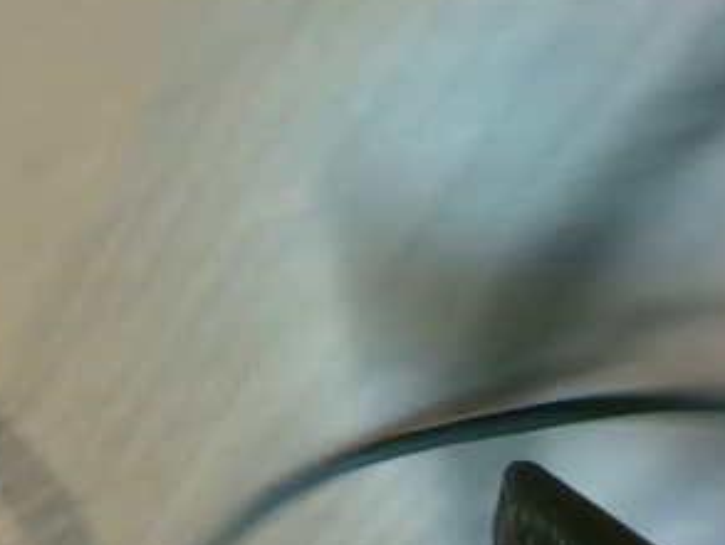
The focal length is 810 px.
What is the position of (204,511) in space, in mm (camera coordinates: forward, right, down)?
(191, -38, 56)

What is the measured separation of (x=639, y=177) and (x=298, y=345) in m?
0.075

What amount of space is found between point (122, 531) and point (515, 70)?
0.145m

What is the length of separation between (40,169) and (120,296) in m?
0.039

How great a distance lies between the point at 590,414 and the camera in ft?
0.501

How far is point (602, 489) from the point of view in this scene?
0.154 meters

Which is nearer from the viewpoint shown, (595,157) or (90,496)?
(595,157)

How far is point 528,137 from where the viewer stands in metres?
0.148

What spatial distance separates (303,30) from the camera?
0.161 m

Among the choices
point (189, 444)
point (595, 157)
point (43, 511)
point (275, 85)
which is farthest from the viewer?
point (43, 511)

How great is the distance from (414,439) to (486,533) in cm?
2.2

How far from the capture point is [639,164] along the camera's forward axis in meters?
0.142

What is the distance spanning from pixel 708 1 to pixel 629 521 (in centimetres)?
8.9

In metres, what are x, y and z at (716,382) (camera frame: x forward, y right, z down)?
(0.144, 0.057, 0.018)

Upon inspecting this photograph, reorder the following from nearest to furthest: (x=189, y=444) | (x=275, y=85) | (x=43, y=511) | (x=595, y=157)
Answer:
(x=595, y=157), (x=275, y=85), (x=189, y=444), (x=43, y=511)

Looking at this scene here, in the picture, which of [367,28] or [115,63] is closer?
[367,28]

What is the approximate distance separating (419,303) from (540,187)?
0.032 m

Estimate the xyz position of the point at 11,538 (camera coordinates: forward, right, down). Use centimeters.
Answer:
(22.0, -9.9, 7.5)

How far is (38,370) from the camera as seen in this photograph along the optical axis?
20.6cm

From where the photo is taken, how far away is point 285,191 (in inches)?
6.64

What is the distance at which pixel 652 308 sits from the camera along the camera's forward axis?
0.146 m

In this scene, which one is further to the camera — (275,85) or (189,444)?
(189,444)

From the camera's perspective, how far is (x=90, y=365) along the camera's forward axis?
19.8cm
